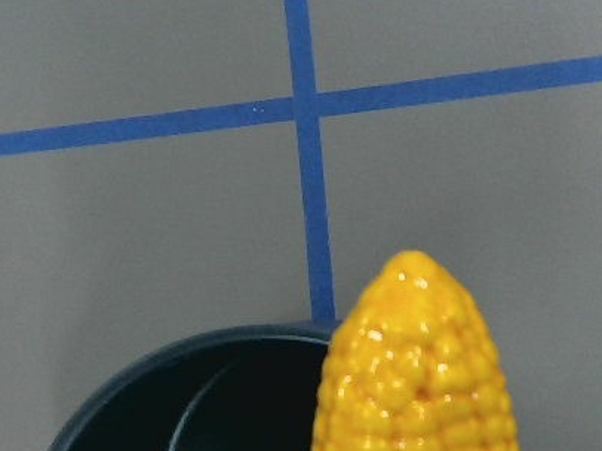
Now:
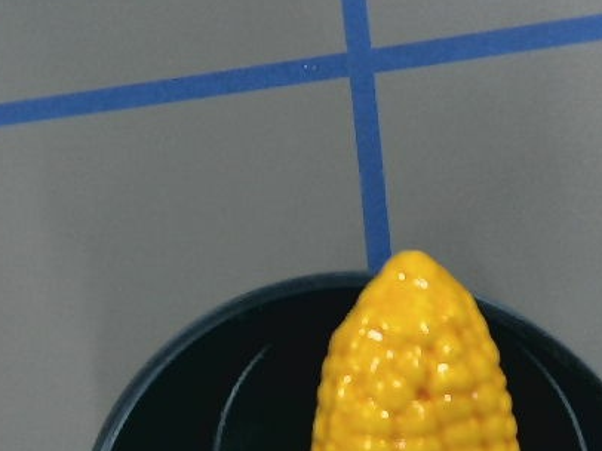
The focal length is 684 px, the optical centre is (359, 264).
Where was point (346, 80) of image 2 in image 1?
[292, 124]
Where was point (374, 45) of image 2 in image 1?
[319, 90]
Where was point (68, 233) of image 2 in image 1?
[29, 263]
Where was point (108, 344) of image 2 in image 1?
[66, 370]
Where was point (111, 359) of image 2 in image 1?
[68, 385]
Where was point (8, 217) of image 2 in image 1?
out of view
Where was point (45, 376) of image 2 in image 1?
[5, 399]
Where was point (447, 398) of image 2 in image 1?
moved
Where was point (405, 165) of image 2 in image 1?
[347, 206]
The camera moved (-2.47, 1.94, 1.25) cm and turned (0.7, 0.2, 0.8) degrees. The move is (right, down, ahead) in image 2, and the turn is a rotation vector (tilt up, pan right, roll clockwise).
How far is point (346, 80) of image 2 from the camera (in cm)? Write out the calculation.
In image 1: (292, 124)
Lens distortion: small
With the camera's turn undone = (292, 124) rotated by (-0.7, -0.2, -0.8) degrees = (288, 134)
Shift in x = 288 − 346 = -58 px
Pixels from centre = 288 − 359 = -71 px
Depth = (focal length × move right − pixels from centre × move ahead) ÷ shift = (684 × (-2.47) − (-71) × 1.25) ÷ (-58) = (-1689.48 − (-88.75)) ÷ (-58) = -1600.73 ÷ (-58) = 27.6 cm
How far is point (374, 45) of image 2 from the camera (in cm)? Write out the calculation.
In image 1: (319, 90)
Lens distortion: small
With the camera's turn undone = (319, 90) rotated by (-0.7, -0.2, -0.8) degrees = (314, 99)
Shift in x = 314 − 374 = -60 px
Pixels from centre = 314 − 359 = -45 px
Depth = (focal length × move right − pixels from centre × move ahead) ÷ shift = (684 × (-2.47) − (-45) × 1.25) ÷ (-60) = (-1689.48 − (-56.25)) ÷ (-60) = -1633.23 ÷ (-60) = 27.2 cm
